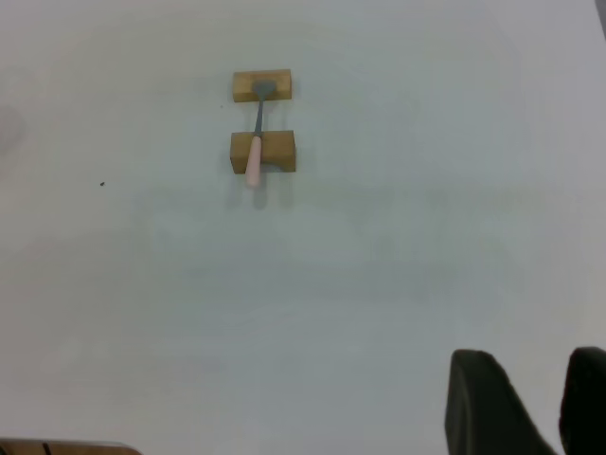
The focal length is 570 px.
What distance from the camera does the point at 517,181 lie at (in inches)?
22.23

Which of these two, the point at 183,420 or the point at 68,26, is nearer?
the point at 183,420

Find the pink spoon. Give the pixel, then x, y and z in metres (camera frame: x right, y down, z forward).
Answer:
(255, 156), at (-0.040, -0.072, 0.546)

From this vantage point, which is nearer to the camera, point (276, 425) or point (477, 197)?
point (276, 425)

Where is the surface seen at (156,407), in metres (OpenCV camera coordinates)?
(-0.116, 0.144, 0.477)

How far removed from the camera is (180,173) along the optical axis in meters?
0.590

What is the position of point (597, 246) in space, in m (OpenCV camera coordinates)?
(0.271, 0.013, 0.526)

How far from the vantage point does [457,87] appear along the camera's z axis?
62.7 cm

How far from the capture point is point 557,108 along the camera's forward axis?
0.606 m

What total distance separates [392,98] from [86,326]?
1.264ft

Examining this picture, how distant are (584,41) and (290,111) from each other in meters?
0.341

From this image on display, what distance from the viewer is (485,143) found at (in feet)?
1.932

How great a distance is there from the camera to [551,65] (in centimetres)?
63.5

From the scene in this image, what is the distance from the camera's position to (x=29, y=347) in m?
0.508

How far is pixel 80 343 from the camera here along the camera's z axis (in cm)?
50.7

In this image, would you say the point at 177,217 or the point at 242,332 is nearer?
the point at 242,332

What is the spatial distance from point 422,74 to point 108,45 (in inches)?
14.42

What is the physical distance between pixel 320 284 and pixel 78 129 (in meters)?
0.319
